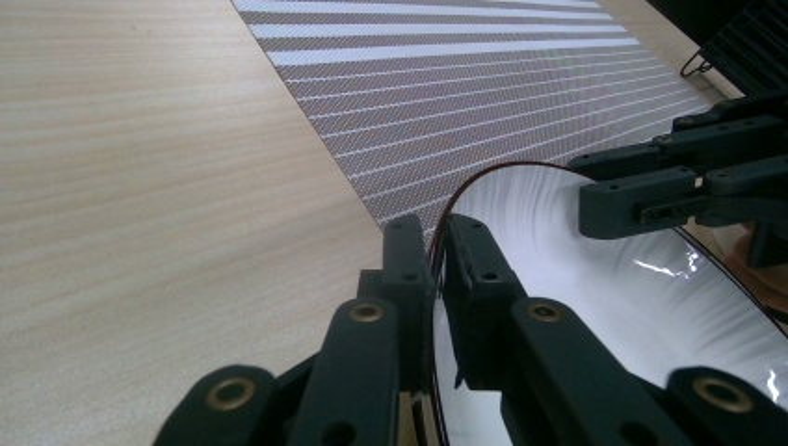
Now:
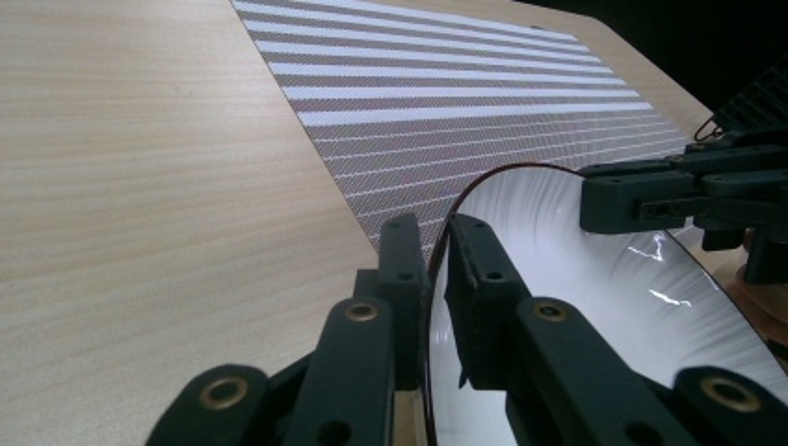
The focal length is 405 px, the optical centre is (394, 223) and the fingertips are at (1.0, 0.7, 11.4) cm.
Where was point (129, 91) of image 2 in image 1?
[79, 31]
